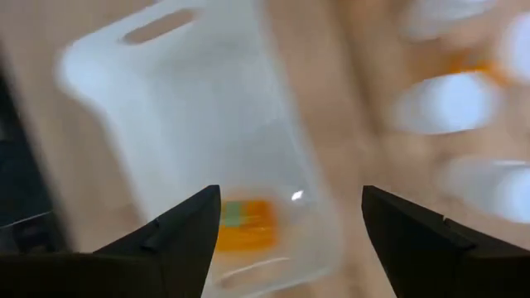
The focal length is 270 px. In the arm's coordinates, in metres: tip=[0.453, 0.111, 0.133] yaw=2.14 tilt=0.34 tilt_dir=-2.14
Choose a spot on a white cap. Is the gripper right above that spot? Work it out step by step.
White cap: at (514, 46)
Spot straight below the gripper: (303, 162)
Offset right in the image ≈ 0.135 m
Offset up in the image ≈ 0.082 m
Image right, in the arm's axes = (cos(yaw), sin(yaw)) = (cos(2.14), sin(2.14)) = (-0.539, 0.842)
Image up, in the arm's axes = (-sin(yaw), cos(yaw)) = (-0.842, -0.539)
Move = offset right · image right + offset up · image up = 0.135 · (-0.539, 0.842) + 0.082 · (-0.842, -0.539) = (-0.142, 0.069) m
New position = tip + move = (0.453, 0.111) + (-0.142, 0.069) = (0.311, 0.180) m
Distance to move = √((-0.142)² + 0.069²) = 0.158 m
Lined up (within 0.02 m)? 0.158 ≥ 0.02, so no
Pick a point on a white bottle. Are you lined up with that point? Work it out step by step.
White bottle: at (448, 104)
Spot straight below the gripper: (303, 162)
Offset right in the image ≈ 0.103 m
Offset up in the image ≈ 0.047 m
Image right, in the arm's axes = (cos(yaw), sin(yaw)) = (cos(2.14), sin(2.14)) = (-0.539, 0.842)
Image up, in the arm's axes = (-sin(yaw), cos(yaw)) = (-0.842, -0.539)
Move = offset right · image right + offset up · image up = 0.103 · (-0.539, 0.842) + 0.047 · (-0.842, -0.539) = (-0.095, 0.061) m
New position = tip + move = (0.453, 0.111) + (-0.095, 0.061) = (0.358, 0.172) m
Distance to move = √((-0.095)² + 0.061²) = 0.113 m
Lined up (within 0.02 m)? 0.113 ≥ 0.02, so no
